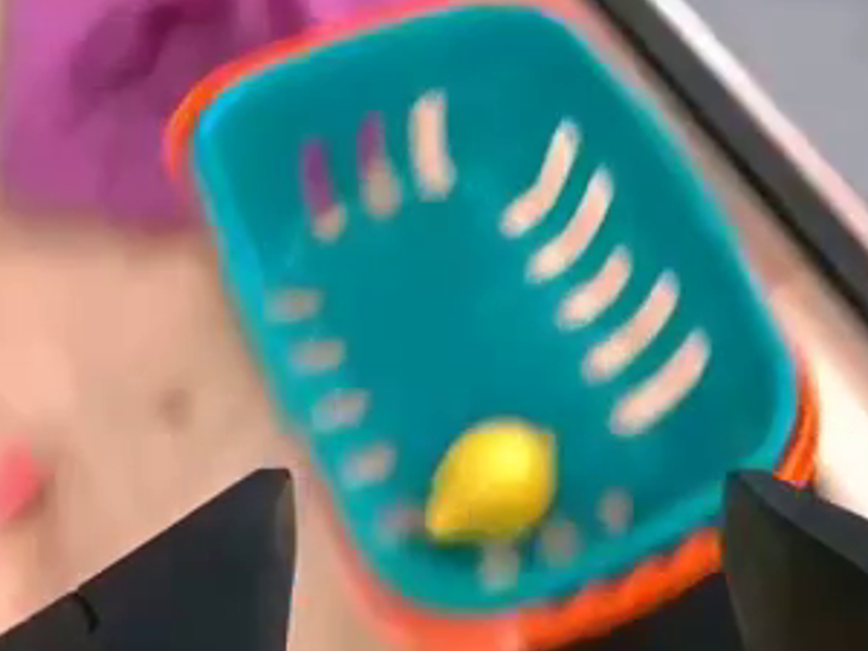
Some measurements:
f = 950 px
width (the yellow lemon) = 2 in
